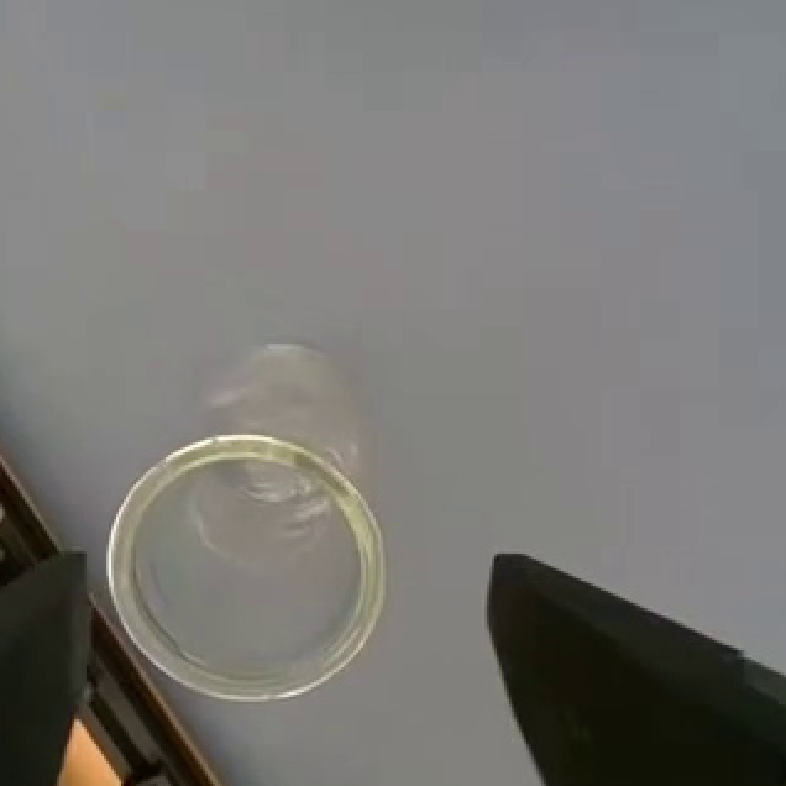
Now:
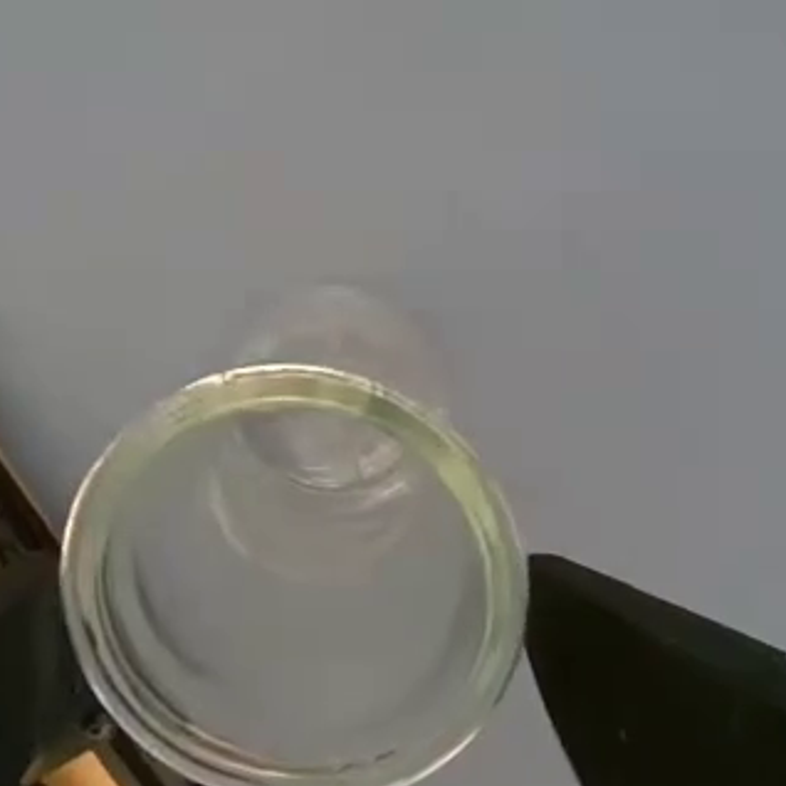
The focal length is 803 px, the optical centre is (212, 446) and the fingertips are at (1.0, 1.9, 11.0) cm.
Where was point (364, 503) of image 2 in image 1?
[297, 515]
